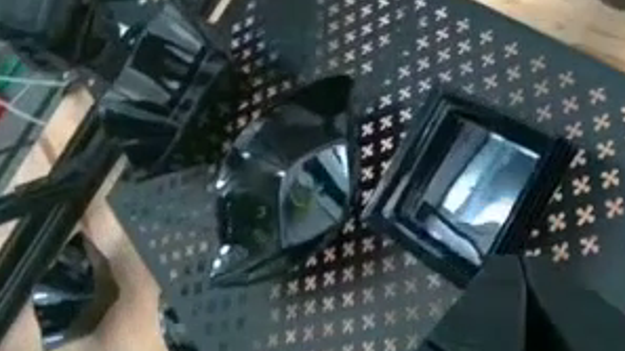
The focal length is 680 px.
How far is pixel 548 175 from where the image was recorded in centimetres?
22.2

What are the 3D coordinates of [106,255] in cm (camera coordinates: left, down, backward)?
(19.4, 7.8, -72.6)

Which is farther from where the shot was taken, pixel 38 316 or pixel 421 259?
pixel 38 316

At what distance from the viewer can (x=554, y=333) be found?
7.5cm

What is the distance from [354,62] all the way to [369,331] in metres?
0.14

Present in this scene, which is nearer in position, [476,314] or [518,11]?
[476,314]

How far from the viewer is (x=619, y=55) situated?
386 millimetres

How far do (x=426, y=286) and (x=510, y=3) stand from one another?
26.7cm

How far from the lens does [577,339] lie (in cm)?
7.1

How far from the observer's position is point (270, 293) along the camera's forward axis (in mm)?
335

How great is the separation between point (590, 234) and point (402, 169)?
3.03 inches

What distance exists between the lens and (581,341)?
0.229 feet

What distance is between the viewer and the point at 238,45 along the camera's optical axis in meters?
0.42

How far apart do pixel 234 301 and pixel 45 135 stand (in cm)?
63.4

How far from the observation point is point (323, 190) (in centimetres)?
30.2

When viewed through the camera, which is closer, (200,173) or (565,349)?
(565,349)

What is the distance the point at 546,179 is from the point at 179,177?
0.821 ft

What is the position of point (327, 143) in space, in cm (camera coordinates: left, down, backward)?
(-0.8, -1.4, -30.5)

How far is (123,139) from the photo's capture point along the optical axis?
16.51 inches

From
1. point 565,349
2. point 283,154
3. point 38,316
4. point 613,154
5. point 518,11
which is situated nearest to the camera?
point 565,349

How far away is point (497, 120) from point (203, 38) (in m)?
0.21

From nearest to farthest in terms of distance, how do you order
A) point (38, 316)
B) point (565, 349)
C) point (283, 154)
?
point (565, 349), point (283, 154), point (38, 316)

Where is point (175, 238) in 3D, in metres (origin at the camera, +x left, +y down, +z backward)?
(0.072, 0.035, -0.404)
